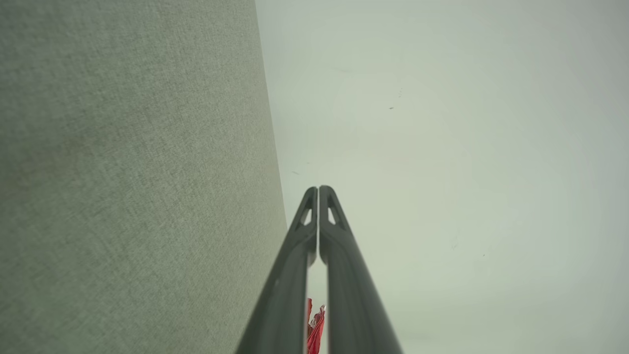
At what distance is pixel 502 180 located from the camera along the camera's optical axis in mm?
456

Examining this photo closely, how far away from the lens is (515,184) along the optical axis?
459 millimetres

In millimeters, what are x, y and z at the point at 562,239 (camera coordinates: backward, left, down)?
(-513, -557, 121)

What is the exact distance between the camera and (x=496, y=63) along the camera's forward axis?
0.375m

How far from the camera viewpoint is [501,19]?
14.03 inches

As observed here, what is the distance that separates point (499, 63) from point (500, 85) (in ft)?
0.116

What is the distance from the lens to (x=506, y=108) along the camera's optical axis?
1.325 ft

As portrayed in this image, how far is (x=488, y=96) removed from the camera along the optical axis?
0.398 metres

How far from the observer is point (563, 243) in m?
0.517

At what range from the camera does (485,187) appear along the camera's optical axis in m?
0.467

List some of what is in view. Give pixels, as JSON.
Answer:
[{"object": "red garment", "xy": [315, 330]}]

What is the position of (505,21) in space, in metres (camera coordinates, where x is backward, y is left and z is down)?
(-0.356, -0.296, -0.256)

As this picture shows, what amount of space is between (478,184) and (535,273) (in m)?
0.297
